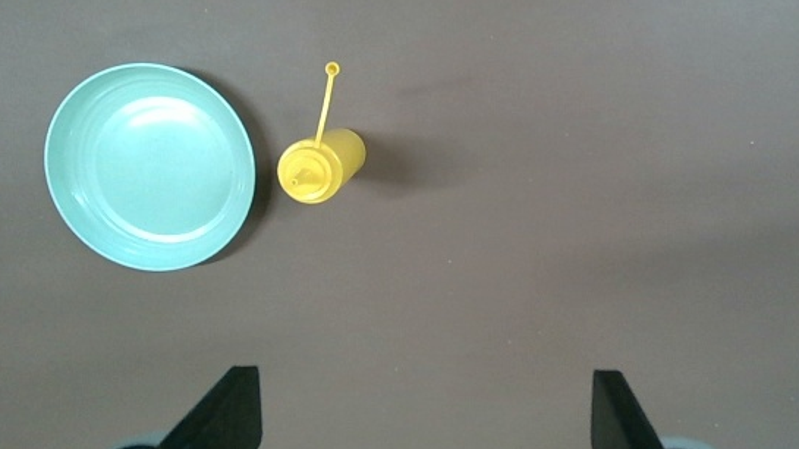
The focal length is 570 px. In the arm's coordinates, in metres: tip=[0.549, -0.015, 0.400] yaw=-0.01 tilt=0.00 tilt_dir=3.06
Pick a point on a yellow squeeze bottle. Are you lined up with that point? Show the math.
Yellow squeeze bottle: pixel (313, 169)
Where the gripper would land: (455, 189)
Error right in the image ≈ -0.100 m
Error up in the image ≈ 0.037 m
Image right, in the arm's axes = (cos(yaw), sin(yaw)) = (cos(-0.01), sin(-0.01)) = (1.000, -0.010)
Image up, in the arm's axes = (-sin(yaw), cos(yaw)) = (0.010, 1.000)
Move = error right × image right + error up × image up = -0.100 × (1.000, -0.010) + 0.037 × (0.010, 1.000) = (-0.100, 0.038) m
Goal = tip + move = (0.549, -0.015) + (-0.100, 0.038) = (0.449, 0.023) m
Distance to move = √((-0.100)² + 0.038²) = 0.107 m
Lined up (within 0.02 m)? 0.107 ≥ 0.02, so no
